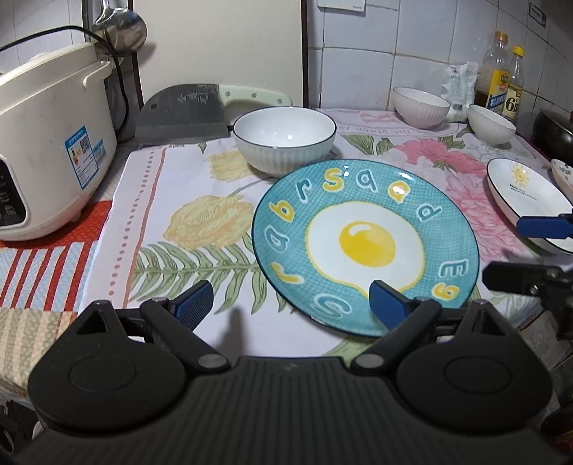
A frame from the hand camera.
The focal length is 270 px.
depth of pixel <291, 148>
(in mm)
approximately 250 millimeters

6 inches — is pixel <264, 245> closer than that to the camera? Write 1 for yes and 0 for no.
0

